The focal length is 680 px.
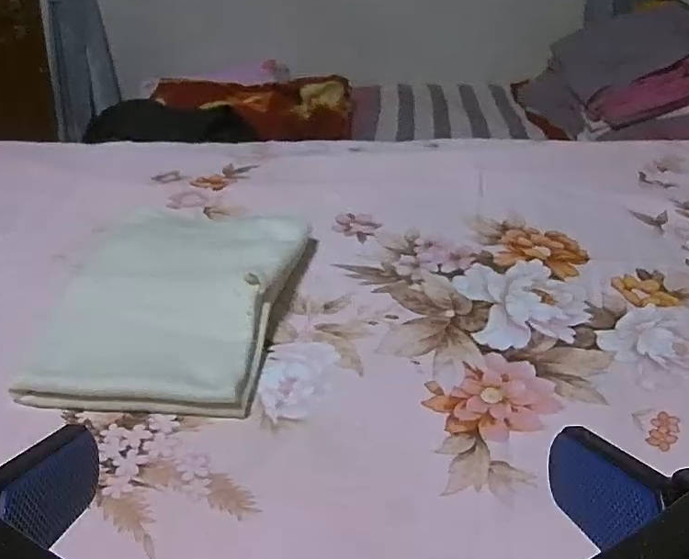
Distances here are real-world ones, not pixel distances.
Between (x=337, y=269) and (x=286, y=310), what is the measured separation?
90 mm

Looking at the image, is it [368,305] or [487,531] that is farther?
[368,305]

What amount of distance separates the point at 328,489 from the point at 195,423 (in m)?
0.102

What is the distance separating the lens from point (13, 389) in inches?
17.88

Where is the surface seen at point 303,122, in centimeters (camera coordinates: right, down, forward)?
(-9.7, -37.6, 161.0)

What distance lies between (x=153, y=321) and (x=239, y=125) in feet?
3.691

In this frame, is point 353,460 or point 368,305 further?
point 368,305

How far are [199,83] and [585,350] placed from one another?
1.647 m

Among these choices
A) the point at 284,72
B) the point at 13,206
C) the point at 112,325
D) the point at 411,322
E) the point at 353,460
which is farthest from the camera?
the point at 284,72

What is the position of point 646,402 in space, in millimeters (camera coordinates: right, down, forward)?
(221, 91, 462)

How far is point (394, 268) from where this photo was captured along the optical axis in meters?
0.646

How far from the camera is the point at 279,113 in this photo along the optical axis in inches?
66.16

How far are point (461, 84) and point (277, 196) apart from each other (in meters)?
1.599

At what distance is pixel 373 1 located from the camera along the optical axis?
2155mm

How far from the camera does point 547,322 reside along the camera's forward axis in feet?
1.830

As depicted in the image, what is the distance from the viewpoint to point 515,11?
2.128 m

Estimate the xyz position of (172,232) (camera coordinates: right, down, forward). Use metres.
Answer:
(-0.165, -0.045, 0.640)

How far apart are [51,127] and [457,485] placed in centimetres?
237.9

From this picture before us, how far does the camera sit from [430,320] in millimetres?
569

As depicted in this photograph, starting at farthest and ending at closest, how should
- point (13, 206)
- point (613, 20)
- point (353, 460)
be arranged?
point (613, 20)
point (13, 206)
point (353, 460)

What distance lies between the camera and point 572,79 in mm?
1808

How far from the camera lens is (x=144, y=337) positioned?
49.2cm

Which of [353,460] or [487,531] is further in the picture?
[353,460]
